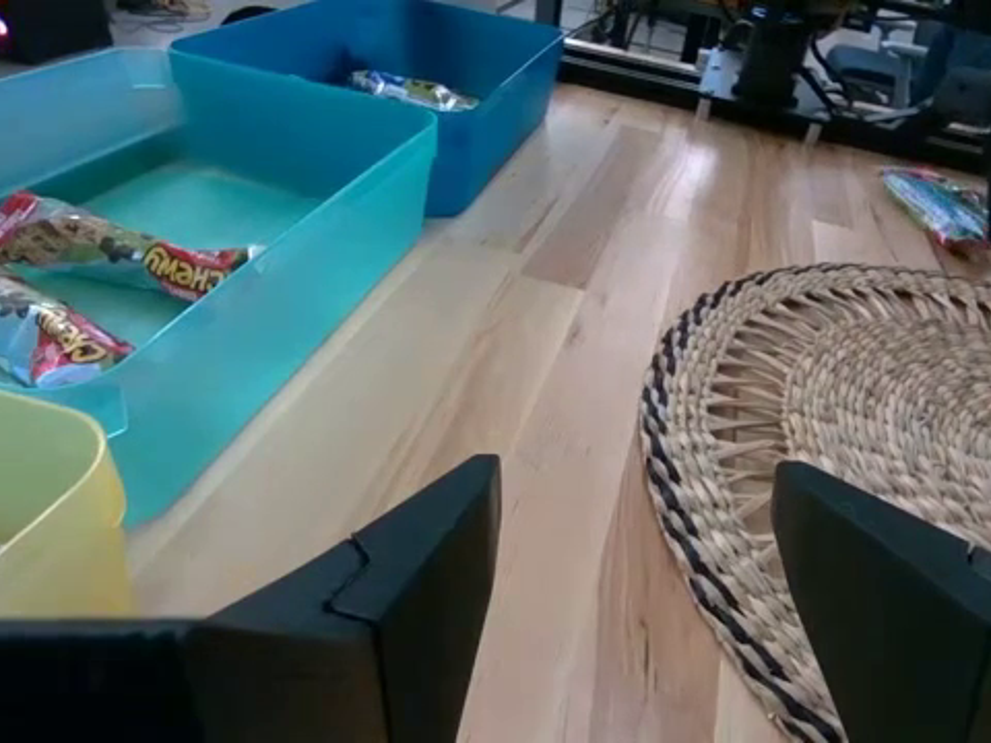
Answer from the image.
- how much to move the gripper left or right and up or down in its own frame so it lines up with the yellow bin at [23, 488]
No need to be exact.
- Move the gripper 16 cm to the left and 3 cm down.
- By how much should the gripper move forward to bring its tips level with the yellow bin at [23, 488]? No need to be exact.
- About 6 cm.
